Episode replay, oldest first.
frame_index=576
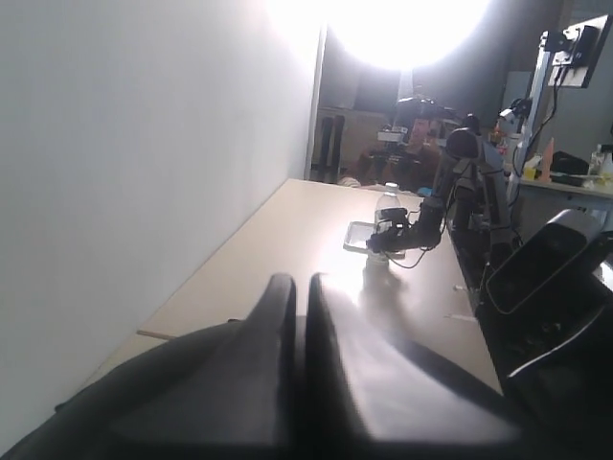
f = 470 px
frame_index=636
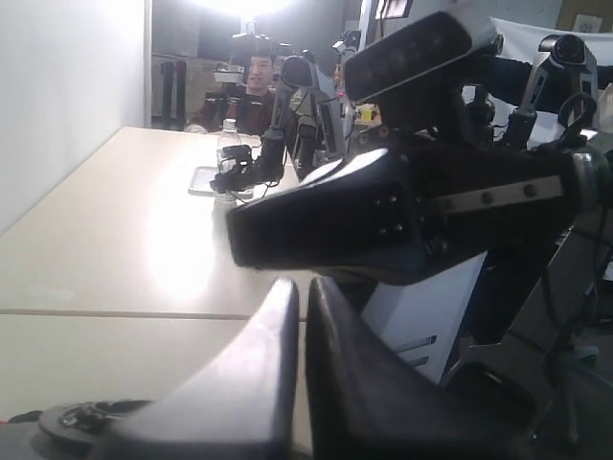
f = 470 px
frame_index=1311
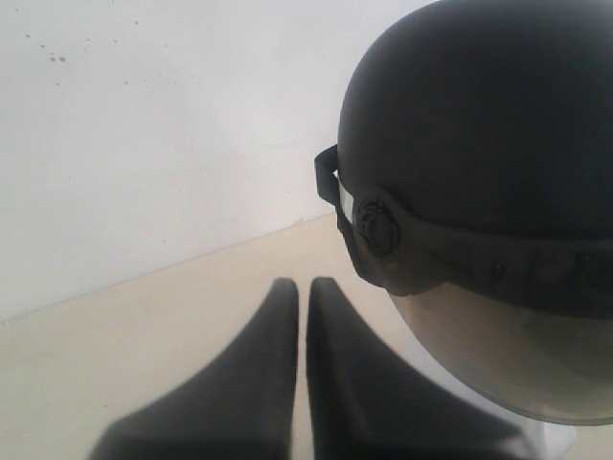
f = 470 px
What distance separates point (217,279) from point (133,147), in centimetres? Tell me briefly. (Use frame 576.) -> The direct distance between point (217,279) and point (133,147) works out to 39.9 cm.
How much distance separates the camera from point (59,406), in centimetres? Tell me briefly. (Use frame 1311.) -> Point (59,406) sits 55.5 cm from the camera.
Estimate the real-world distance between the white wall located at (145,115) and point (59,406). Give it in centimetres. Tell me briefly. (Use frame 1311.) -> Going straight from the white wall located at (145,115) to point (59,406) covers 38.8 cm.
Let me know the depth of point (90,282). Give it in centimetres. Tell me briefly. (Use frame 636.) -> Point (90,282) sits 75.1 cm from the camera.
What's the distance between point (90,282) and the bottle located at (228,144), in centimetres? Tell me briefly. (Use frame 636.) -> Between point (90,282) and the bottle located at (228,144), the distance is 44.0 cm.
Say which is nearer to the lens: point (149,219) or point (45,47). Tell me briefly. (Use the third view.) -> Between point (149,219) and point (45,47), the one closer to the camera is point (45,47).
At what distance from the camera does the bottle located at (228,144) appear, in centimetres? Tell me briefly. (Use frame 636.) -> The estimated depth of the bottle located at (228,144) from the camera is 106.3 cm.
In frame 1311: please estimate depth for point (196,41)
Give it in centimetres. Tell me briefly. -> The camera is separated from point (196,41) by 65.9 cm.
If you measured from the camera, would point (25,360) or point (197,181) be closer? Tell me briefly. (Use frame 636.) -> Comparing point (25,360) with point (197,181), the nearer to the camera is point (25,360).
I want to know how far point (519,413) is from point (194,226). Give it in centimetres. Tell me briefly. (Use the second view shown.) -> Measured in 3D, the distance from point (519,413) to point (194,226) is 69.5 cm.
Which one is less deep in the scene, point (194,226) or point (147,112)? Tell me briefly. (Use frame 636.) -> Of point (194,226) and point (147,112), nearest the camera position is point (194,226).
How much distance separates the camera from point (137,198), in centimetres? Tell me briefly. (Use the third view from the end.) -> The camera is separated from point (137,198) by 69.7 cm.
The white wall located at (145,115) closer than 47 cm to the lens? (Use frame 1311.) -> no
